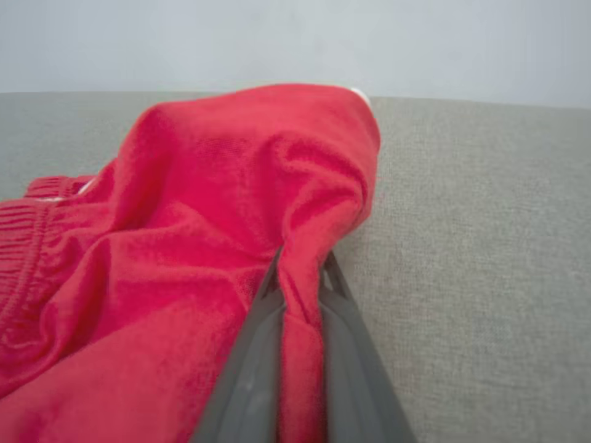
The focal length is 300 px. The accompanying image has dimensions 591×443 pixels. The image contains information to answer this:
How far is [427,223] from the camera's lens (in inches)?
6.25

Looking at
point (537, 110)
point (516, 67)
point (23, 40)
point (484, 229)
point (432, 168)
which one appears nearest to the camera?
point (484, 229)

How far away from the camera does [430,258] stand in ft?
0.467

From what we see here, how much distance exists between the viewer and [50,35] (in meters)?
0.504

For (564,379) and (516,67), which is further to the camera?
(516,67)

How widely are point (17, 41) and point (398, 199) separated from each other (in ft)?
2.285

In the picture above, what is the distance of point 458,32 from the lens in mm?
365

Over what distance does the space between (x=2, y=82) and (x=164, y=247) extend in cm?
73.5

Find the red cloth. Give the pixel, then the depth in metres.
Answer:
[216,234], 0.132 metres

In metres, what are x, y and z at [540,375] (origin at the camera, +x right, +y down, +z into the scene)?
(0.093, 0.058, 0.100)

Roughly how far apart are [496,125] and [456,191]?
10.3 centimetres

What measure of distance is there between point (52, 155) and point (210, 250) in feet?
0.743

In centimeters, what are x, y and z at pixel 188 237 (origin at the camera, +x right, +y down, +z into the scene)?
(-4.5, 0.7, 13.1)

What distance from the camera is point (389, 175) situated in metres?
0.192

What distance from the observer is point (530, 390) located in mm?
97

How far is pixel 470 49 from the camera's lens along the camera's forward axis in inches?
14.66

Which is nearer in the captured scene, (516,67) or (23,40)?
(516,67)

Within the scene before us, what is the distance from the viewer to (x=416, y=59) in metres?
0.396
